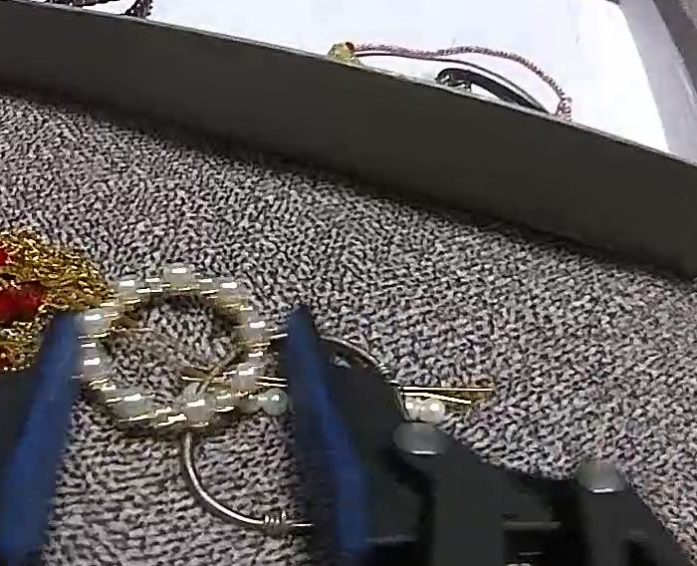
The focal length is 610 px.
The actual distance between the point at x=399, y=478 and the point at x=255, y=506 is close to 4 centimeters.
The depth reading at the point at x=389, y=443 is 9 centimeters.
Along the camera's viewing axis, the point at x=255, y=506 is 11 centimeters out.
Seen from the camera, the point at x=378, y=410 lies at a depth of 10 centimeters.
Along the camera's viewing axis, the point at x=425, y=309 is 15 centimeters out.
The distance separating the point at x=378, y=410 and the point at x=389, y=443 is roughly 1 centimeter.
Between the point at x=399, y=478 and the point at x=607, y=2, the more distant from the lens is the point at x=607, y=2.
